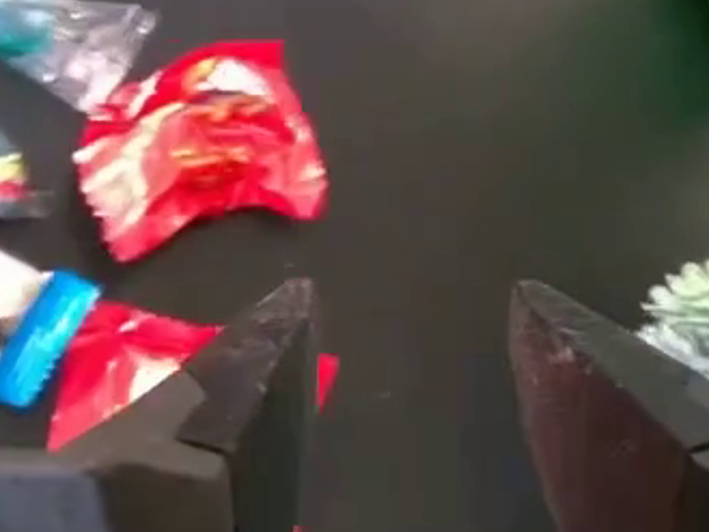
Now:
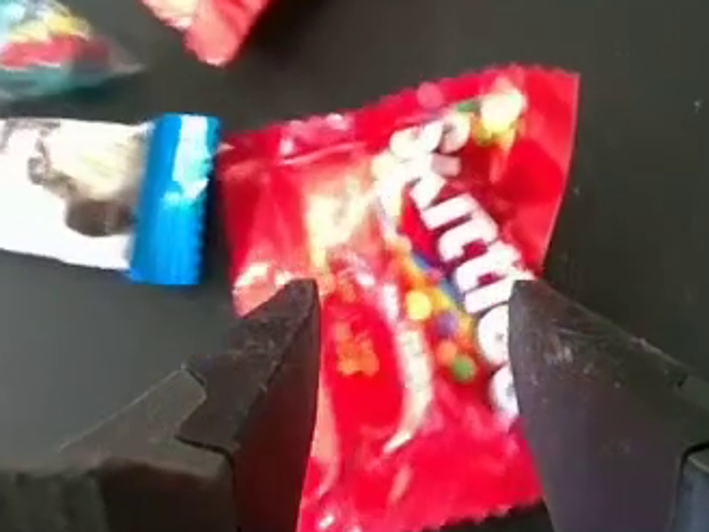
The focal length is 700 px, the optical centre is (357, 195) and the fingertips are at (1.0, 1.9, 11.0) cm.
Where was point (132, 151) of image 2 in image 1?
[28, 292]
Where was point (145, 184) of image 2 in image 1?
[25, 319]
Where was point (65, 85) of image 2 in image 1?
out of view
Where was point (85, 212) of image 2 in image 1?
out of view
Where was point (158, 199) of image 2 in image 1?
[30, 334]
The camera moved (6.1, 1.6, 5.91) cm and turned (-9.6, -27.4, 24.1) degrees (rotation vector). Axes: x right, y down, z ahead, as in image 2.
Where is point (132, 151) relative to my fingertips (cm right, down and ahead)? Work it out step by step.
In image 1: (28, 292)
Lens distortion: small
Corrected for the turn = (28, 292) rotated by (9.6, 27.4, -24.1) degrees = (415, 219)
Shift in x = 415 - 132 = 283 px
Pixels from centre = 415 - 357 = 58 px
Depth = (focal length * move right - pixels from centre * move ahead) / shift = (700 * 6.1 - 58 * 5.91) / 283 = (4270 - 342.78) / 283 = 3927.22 / 283 = 13.9 cm
Right of the camera = (x - centre x) * depth / focal length = (132 - 357) * 13.9 / 700 = -4.5 cm
Down from the camera = (y - centre y) * depth / focal length = (151 - 195) * 13.9 / 700 = -0.9 cm
From the fingertips = (right, down, depth) - fingertips = (-4.5, -0.9, 13.9) - (1.0, 1.9, 11.0) = (-5.5, -2.8, 2.9) cm
Would closing now pinch that exact spot? no
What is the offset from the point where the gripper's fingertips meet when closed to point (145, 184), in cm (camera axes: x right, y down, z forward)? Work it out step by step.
In image 1: (25, 319)
Lens distortion: small
Corrected for the turn = (25, 319) rotated by (9.6, 27.4, -24.1) degrees = (423, 242)
Shift in x = 423 - 145 = 278 px
Pixels from centre = 423 - 357 = 66 px
Depth = (focal length * move right - pixels from centre * move ahead) / shift = (700 * 6.1 - 66 * 5.91) / 278 = (4270 - 390.06) / 278 = 3879.94 / 278 = 14.0 cm
Right of the camera = (x - centre x) * depth / focal length = (145 - 357) * 14.0 / 700 = -4.2 cm
Down from the camera = (y - centre y) * depth / focal length = (184 - 195) * 14.0 / 700 = -0.2 cm
From the fingertips = (right, down, depth) - fingertips = (-4.2, -0.2, 14.0) - (1.0, 1.9, 11.0) = (-5.2, -2.1, 3.0) cm
Would closing now pinch that exact spot? no
